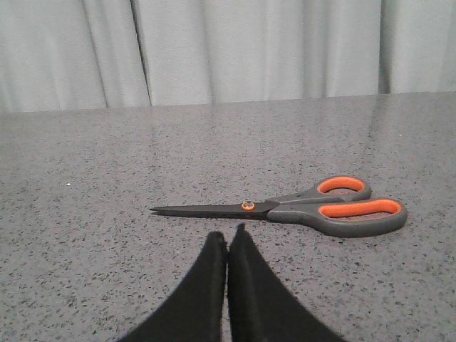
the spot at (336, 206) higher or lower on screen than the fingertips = higher
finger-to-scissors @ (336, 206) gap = 0.186 m
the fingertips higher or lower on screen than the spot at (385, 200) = lower
